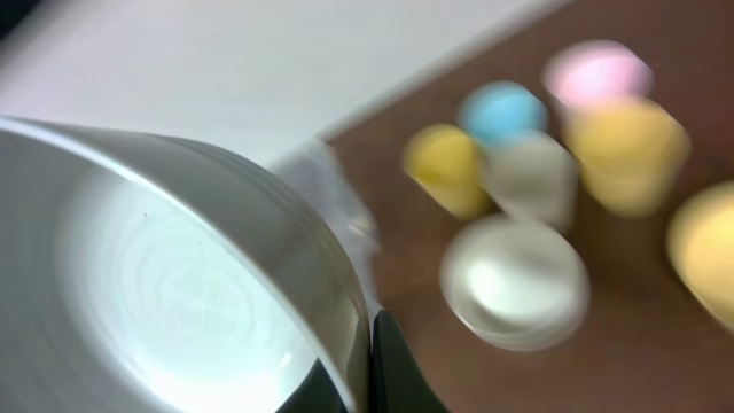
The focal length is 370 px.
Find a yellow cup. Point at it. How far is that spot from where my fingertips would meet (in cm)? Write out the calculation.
Where the fingertips would meet: pixel (362, 341), depth ~ 9.5 cm
Yellow cup: pixel (442, 154), depth ~ 41.6 cm
Ahead = object depth - fingertip depth = 41.6 - 9.5 = 32.1 cm
Right of the fingertips ~ 8.8 cm
Down from the fingertips ~ -9.1 cm
Straight-line distance = sqrt(ahead**2 + right**2 + down**2) = sqrt(32.1**2 + 8.8**2 + (-9.1)**2) = 34.5 cm
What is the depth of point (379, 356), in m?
0.068
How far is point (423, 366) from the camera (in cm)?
38.2
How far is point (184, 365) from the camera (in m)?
0.120
